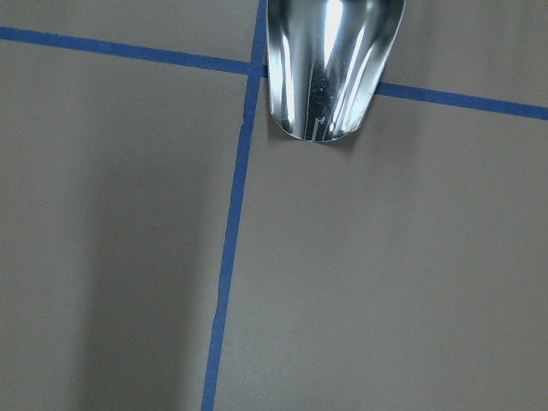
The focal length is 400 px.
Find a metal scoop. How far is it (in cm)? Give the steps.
Location: (330, 61)
Edge pixels: (267, 71), (383, 71)
Apparent span = 383 − 267 = 116 px
Actual span ≈ 8.7 cm
Distance from the camera = focal length × actual span ÷ apparent span = 400 × 8.7 ÷ 116 = 30.0 cm
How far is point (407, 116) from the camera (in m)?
0.321
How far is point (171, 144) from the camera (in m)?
0.319
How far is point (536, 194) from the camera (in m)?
0.327
